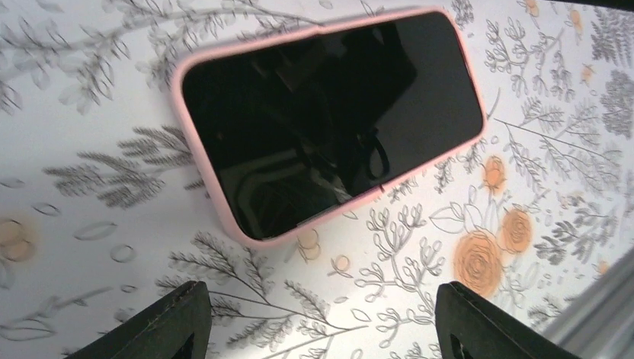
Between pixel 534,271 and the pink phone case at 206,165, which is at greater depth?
That would be pixel 534,271.
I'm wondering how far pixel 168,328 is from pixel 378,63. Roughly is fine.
5 inches or so.
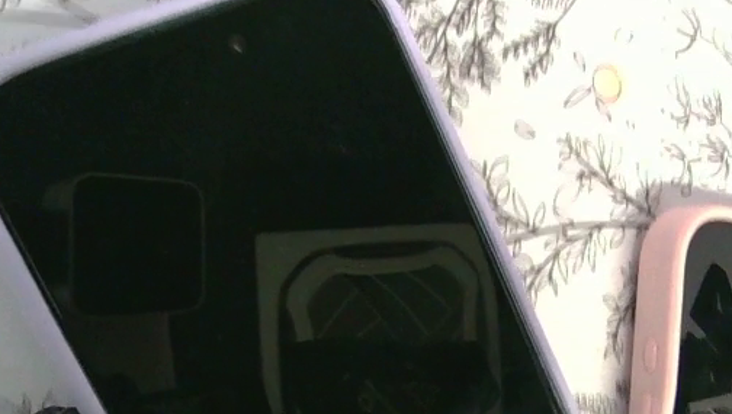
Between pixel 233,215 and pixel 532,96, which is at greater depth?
That would be pixel 532,96.
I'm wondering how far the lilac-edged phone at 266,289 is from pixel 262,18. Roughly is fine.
2 inches or so.
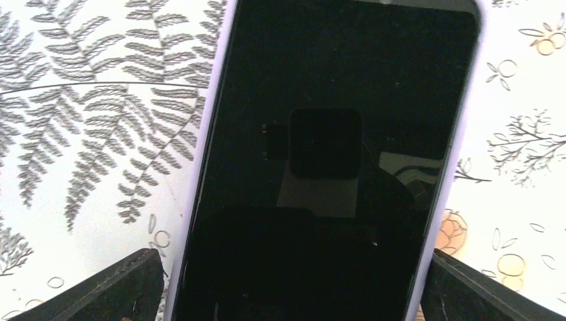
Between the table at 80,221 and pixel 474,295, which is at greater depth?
That would be the table at 80,221.
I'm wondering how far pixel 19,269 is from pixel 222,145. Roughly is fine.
4 inches or so.
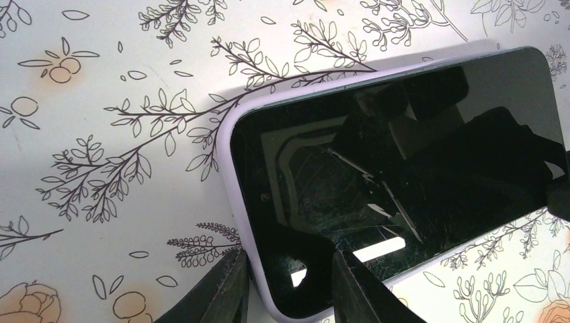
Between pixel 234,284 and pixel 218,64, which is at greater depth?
That would be pixel 218,64.
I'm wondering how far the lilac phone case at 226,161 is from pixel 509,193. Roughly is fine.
5 inches or so.
